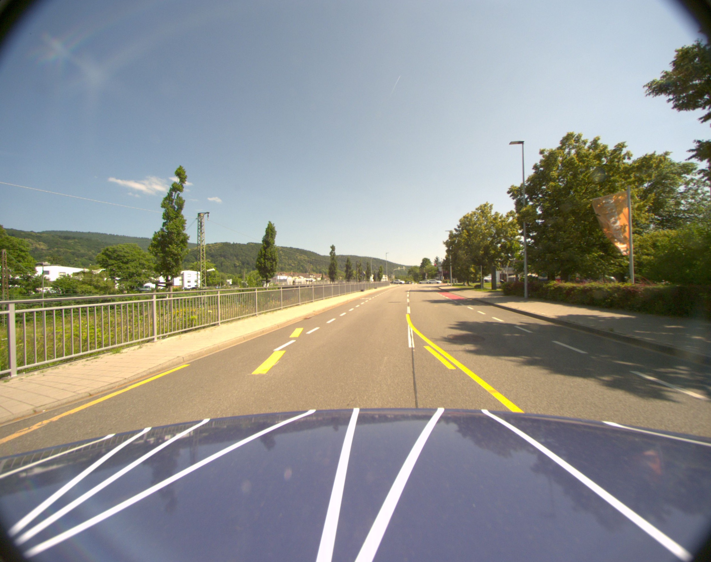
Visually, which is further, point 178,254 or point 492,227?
point 492,227

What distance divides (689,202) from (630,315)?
19.2m

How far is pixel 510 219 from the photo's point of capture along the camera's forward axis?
29865 millimetres

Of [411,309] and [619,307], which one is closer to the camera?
[619,307]

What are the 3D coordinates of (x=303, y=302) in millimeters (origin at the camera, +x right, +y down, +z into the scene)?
(-3603, 1290, 16855)

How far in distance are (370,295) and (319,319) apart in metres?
17.6

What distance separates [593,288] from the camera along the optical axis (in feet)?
35.7

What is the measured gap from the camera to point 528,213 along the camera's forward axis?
1503cm

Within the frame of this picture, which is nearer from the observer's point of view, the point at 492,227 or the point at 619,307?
the point at 619,307

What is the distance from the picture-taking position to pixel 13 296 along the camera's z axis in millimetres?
53381

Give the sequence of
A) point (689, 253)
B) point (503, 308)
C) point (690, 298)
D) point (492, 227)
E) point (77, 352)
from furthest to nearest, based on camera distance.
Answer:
point (492, 227) → point (503, 308) → point (689, 253) → point (690, 298) → point (77, 352)

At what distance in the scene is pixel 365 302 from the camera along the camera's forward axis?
19.8m

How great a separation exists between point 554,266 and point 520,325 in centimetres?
992

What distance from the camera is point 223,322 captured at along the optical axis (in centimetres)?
950

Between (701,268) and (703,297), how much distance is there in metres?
3.40

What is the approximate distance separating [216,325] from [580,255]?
64.9 ft

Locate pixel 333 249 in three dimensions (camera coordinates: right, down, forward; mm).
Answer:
(-2867, -4181, 30011)

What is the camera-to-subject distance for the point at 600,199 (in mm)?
14021

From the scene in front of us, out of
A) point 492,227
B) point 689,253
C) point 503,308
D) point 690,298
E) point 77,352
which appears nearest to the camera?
point 77,352

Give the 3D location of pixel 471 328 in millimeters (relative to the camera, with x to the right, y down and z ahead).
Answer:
(3874, 1520, 8466)

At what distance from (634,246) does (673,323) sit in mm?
11456

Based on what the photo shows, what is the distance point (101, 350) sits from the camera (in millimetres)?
5968

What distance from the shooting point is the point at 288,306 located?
14.8 m
